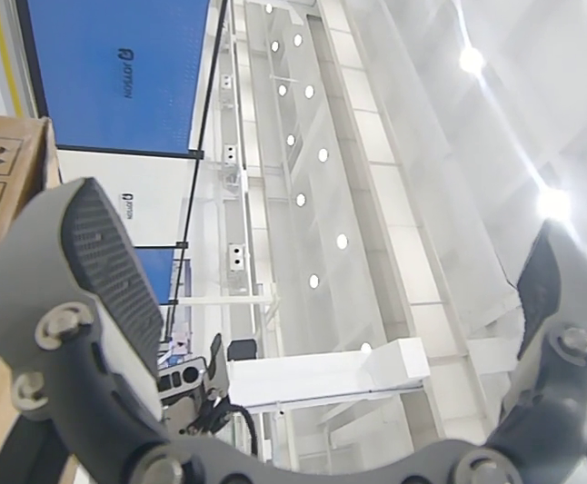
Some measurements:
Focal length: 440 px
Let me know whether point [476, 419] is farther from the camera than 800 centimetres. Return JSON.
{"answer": false}
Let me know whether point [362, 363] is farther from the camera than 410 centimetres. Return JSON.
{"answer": true}
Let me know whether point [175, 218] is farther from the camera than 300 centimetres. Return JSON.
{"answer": true}
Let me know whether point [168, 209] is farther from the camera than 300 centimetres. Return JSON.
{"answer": true}
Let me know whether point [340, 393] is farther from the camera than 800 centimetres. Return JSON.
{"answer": false}
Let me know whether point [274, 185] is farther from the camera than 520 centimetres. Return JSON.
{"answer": true}
